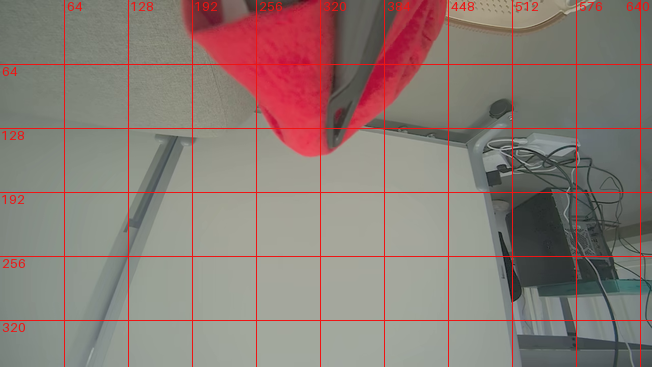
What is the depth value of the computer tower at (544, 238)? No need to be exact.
52 in.
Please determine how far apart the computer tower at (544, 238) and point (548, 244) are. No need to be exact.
2 in.
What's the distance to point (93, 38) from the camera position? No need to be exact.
10 in.
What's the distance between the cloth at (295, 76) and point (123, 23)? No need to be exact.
12 in.
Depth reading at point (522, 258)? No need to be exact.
60 in.
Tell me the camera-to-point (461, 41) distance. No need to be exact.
25 in.
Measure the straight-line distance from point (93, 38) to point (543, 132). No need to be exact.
49 in.
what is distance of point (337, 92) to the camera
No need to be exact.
3 in.
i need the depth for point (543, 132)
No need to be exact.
36 in.
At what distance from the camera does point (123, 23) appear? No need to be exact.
10 in.
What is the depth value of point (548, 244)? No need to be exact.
50 in.
